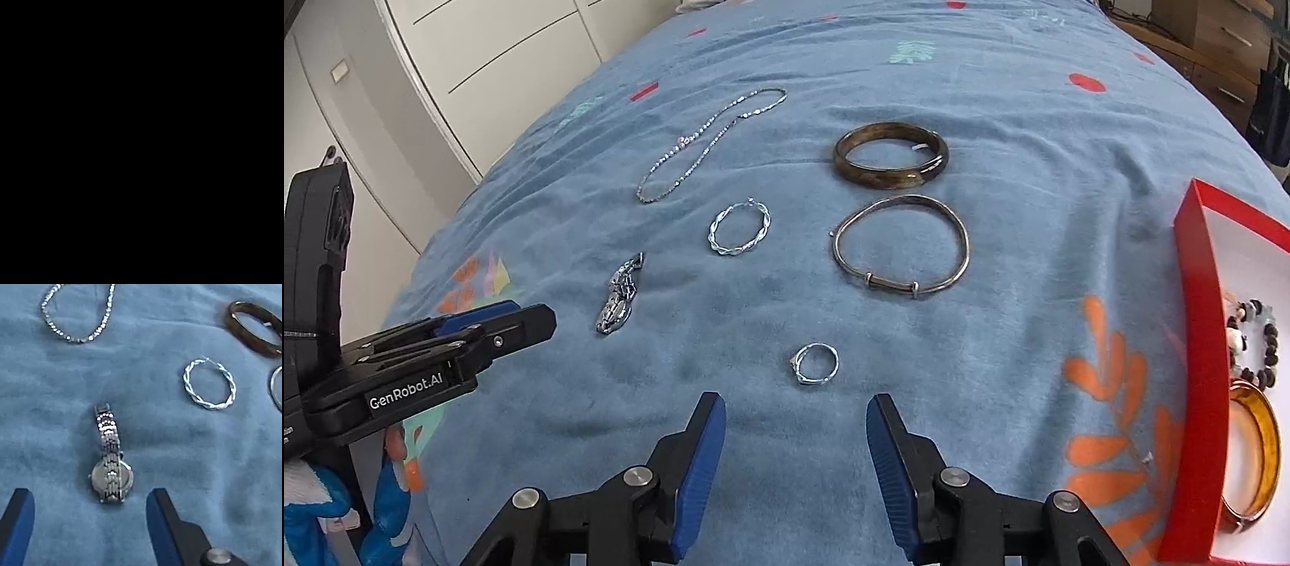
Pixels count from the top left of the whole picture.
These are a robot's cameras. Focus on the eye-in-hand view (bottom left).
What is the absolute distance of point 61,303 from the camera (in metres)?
0.221

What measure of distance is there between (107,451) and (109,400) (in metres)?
0.034

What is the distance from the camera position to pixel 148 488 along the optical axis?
0.170 metres

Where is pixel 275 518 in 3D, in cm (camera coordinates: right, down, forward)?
(8.4, 5.7, 17.7)

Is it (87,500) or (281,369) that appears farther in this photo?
(281,369)

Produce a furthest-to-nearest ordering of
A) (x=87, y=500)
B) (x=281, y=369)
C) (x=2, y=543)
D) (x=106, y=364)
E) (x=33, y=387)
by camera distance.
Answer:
(x=281, y=369), (x=106, y=364), (x=33, y=387), (x=87, y=500), (x=2, y=543)

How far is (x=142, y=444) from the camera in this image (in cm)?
18.2

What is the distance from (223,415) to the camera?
20.6 cm

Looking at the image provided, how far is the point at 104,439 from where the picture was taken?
0.572ft

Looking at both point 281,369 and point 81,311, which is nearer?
point 81,311

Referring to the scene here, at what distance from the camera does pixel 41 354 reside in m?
0.193

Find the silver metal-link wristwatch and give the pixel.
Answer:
(111, 463)

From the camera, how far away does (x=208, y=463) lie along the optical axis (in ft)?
0.607

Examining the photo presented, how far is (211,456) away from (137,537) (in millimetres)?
67

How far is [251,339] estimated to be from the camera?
0.254m

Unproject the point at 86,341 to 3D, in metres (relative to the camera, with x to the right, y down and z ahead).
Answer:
(-0.036, -0.057, 0.207)

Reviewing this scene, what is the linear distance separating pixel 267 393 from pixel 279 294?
19.0 centimetres
